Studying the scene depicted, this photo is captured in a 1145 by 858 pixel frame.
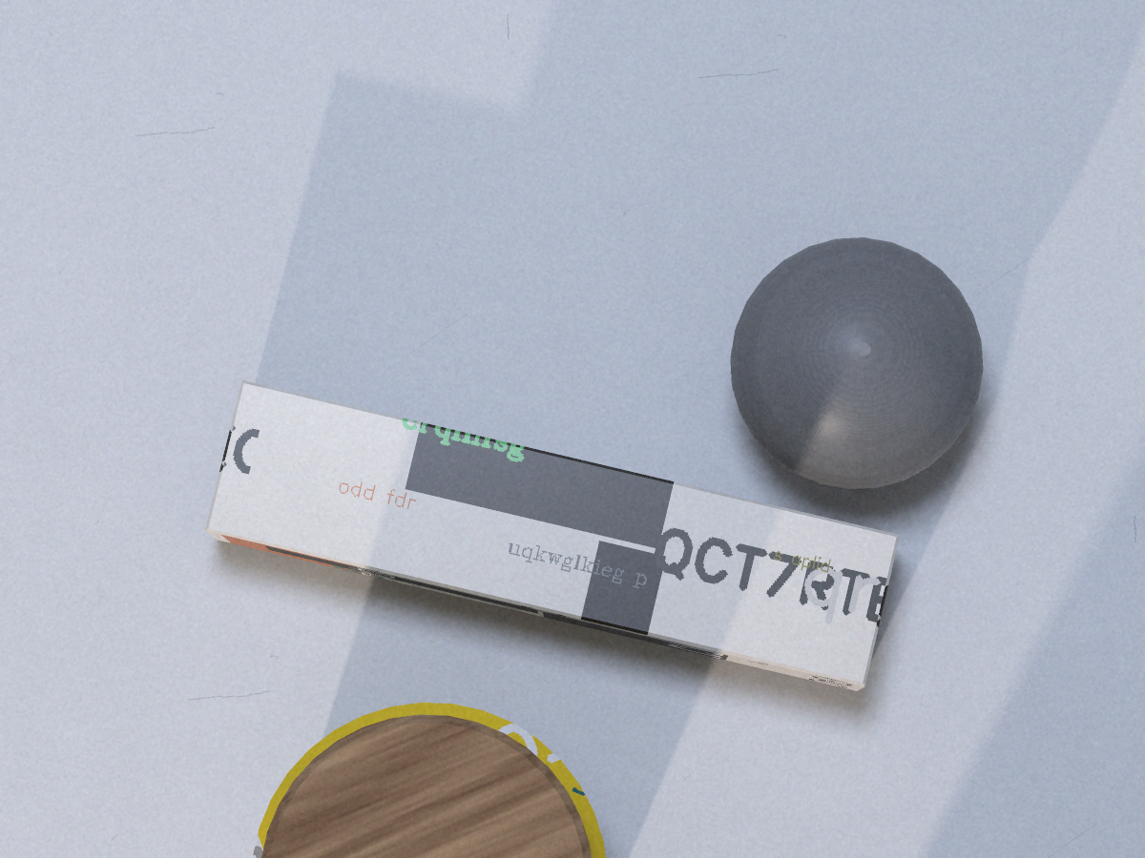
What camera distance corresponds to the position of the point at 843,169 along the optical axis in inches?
46.81

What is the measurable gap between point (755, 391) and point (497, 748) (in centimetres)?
14.8

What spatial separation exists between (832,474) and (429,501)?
10.6 cm

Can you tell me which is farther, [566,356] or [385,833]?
[566,356]

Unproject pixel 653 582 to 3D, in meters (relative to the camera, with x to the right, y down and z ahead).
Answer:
(0.021, 0.040, 1.142)

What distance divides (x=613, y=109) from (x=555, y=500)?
0.117 meters

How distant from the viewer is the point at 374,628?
3.863 ft

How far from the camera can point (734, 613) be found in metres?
1.141

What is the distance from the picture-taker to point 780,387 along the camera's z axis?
112.5 cm

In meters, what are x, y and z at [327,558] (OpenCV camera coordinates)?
(-0.064, 0.034, 1.143)

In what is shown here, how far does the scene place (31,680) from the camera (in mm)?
1177

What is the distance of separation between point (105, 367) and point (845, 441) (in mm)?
208

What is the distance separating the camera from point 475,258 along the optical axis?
118.7 cm

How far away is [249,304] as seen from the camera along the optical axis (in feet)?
3.891

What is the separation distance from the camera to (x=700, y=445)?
3.877ft
